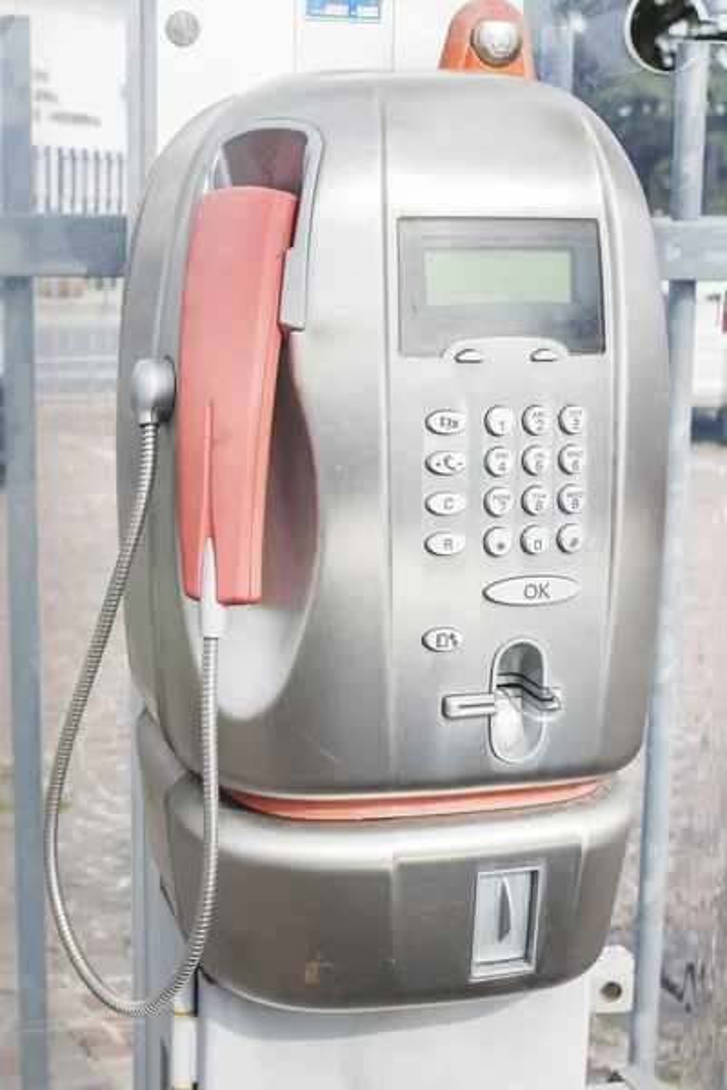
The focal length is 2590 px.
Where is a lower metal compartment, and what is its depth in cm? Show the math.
Position in the image: (389, 894)
Edge pixels: (164, 880), (611, 909)
Apparent span = √((611 − 164)² + (909 − 880)²) = 448 px
Actual span ≈ 24.1 cm
Distance from the camera = focal length × actual span ÷ apparent span = 2590 × 24.1 ÷ 448 = 139.3 cm
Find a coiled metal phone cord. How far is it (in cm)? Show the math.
Position in the image: (208, 767)
Edge pixels: (137, 1012), (142, 424)
Apparent span = √((142 − 137)² + (1012 − 424)²) = 588 px
Actual span ≈ 31.6 cm
Distance from the camera = focal length × actual span ÷ apparent span = 2590 × 31.6 ÷ 588 = 139.2 cm
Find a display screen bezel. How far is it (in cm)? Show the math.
Position in the image: (506, 315)
Edge pixels: (400, 284), (602, 286)
Apparent span = √((602 − 400)² + (286 − 284)²) = 202 px
Actual span ≈ 10.5 cm
Distance from the camera = focal length × actual span ÷ apparent span = 2590 × 10.5 ÷ 202 = 134.6 cm
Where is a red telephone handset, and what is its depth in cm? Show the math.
Position in the image: (228, 384)
Edge pixels: (220, 602), (242, 188)
Apparent span = √((242 − 220)² + (602 − 188)²) = 415 px
Actual span ≈ 21.3 cm
Distance from the camera = focal length × actual span ÷ apparent span = 2590 × 21.3 ÷ 415 = 132.9 cm
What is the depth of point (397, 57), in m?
1.578
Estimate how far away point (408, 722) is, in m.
1.343
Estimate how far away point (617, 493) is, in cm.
137.3
